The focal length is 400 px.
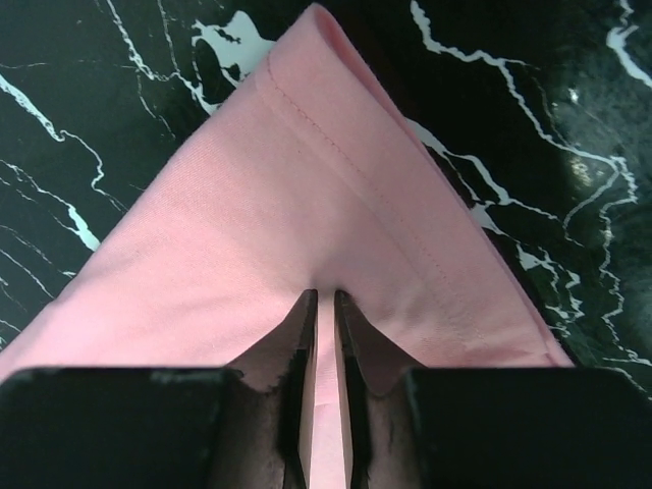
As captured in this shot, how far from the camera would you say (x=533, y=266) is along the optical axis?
4.70 inches

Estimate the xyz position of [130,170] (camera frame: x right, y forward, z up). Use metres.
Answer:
(-0.077, 0.153, 0.030)

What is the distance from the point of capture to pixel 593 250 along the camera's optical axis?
0.364ft

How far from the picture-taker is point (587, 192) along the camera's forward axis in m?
0.104

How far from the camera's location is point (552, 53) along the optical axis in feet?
0.297

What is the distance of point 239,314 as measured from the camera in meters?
0.181

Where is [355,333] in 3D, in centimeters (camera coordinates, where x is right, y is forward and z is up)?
(0.6, 10.1, -2.1)

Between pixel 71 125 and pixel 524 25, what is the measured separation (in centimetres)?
15.6

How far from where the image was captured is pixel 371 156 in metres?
0.117

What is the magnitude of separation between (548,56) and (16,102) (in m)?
0.185

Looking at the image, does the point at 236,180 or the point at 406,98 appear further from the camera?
the point at 236,180

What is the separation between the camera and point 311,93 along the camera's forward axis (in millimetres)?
112

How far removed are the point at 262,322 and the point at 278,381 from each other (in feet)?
0.367

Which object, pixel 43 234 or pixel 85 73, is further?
pixel 43 234

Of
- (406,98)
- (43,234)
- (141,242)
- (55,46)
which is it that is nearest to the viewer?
(406,98)

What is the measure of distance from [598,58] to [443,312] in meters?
0.086

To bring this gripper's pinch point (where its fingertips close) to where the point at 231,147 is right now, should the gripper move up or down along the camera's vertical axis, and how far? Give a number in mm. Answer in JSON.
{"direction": "up", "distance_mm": 52}

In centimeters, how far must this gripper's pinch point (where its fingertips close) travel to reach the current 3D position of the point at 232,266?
4.2

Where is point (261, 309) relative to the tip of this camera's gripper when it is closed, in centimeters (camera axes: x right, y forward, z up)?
(-2.8, 2.4, -0.7)

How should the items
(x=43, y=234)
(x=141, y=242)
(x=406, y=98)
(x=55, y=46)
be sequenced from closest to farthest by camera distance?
(x=406, y=98)
(x=55, y=46)
(x=141, y=242)
(x=43, y=234)

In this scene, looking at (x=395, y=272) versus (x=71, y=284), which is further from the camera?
(x=71, y=284)

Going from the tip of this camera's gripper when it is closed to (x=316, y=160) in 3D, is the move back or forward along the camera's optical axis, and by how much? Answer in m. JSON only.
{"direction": "back", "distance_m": 0.027}

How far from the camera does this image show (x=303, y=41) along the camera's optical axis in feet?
0.337

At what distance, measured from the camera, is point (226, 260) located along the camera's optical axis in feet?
0.527

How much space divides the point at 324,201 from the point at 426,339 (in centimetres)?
6.6

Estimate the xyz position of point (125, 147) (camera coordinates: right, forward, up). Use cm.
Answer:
(-7.6, 14.8, 3.8)

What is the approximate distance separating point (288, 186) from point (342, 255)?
30mm
